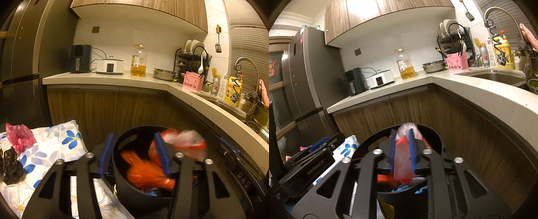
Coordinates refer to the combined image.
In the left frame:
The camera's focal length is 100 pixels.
What distance separates the floral tablecloth @ x=55, y=141 from the camera?
=> 278 mm
Depth estimate for the air fryer @ x=80, y=59, please.
=> 830 mm
Length of the straight line joining the floral tablecloth @ x=55, y=141 and the pale counter @ x=107, y=79?
=> 505 mm
What is the distance between the air fryer @ x=80, y=59 and point x=120, y=116, measured point to point?
=> 689 mm
